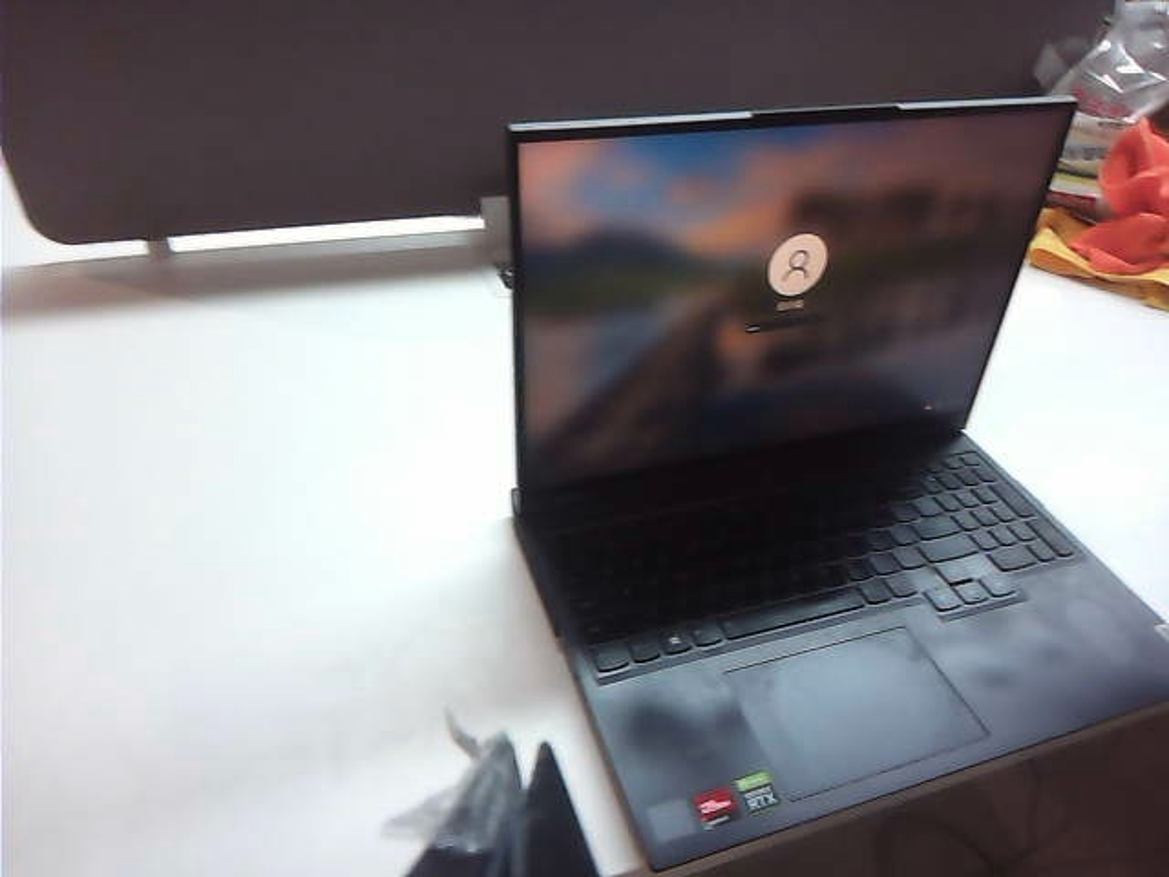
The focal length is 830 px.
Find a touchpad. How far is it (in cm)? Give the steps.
Position in the image: (850, 711)
Edges: (836, 644), (878, 771)
Size in pixels = √((878 − 836)² + (771 − 644)²) = 134 px
Physical size ≈ 7.4 cm
Distance = focal length × physical size ÷ size in pixels = 830 × 7.4 ÷ 134 = 45.8 cm
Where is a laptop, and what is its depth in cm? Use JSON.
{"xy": [817, 611], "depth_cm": 49.6}
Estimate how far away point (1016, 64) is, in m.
1.013
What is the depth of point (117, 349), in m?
0.694
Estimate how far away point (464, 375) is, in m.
0.698
